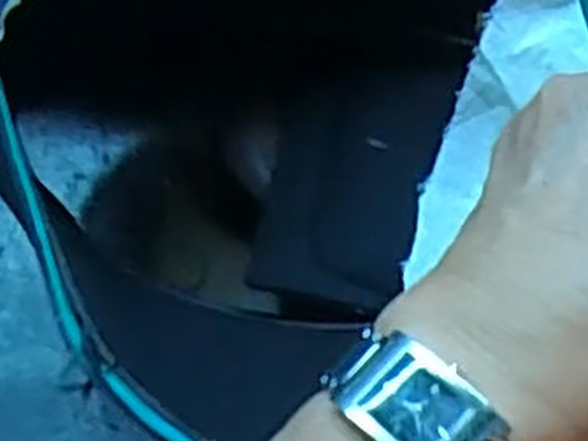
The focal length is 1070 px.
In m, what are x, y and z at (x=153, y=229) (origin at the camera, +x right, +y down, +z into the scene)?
(-0.045, 0.003, 0.371)

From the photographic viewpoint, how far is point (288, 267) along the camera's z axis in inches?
12.93

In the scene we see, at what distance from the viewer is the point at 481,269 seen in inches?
9.35

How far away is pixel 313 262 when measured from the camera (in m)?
0.328

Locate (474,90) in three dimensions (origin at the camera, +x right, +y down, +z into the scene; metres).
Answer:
(0.056, -0.041, 0.329)

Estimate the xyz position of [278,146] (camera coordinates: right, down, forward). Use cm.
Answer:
(-0.4, -2.4, 35.2)

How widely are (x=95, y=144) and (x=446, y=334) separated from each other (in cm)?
19.8

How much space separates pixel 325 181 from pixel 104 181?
0.086 metres

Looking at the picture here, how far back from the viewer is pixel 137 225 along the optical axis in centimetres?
37.3

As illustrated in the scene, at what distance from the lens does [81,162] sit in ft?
1.271

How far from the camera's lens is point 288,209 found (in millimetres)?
339

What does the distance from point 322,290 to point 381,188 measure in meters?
0.039

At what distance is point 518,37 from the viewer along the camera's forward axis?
0.327 meters

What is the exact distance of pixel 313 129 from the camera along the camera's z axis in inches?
13.92

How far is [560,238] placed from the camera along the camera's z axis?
235 millimetres
